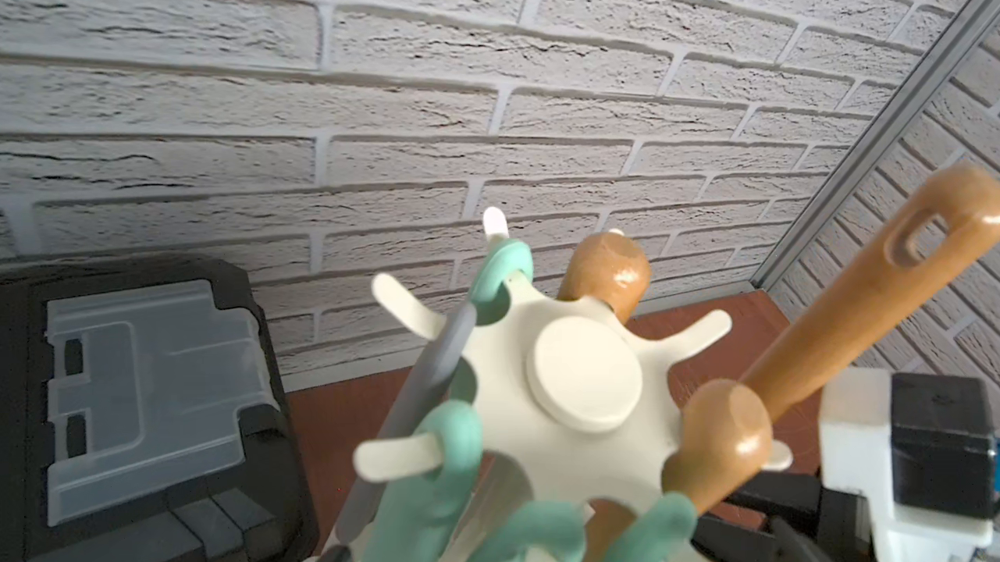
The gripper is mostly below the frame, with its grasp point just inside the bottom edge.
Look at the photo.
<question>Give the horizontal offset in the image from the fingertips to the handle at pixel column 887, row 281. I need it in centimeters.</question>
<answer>Right by 7.8 cm.</answer>
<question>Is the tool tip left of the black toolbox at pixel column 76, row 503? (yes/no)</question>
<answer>No.</answer>
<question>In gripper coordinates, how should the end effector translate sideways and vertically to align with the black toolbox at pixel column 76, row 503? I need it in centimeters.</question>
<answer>Left by 24.0 cm, then down by 12.5 cm.</answer>
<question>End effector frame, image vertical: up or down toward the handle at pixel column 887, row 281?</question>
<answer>Up.</answer>
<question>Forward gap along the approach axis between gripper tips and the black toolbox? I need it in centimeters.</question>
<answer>About 11.4 cm.</answer>
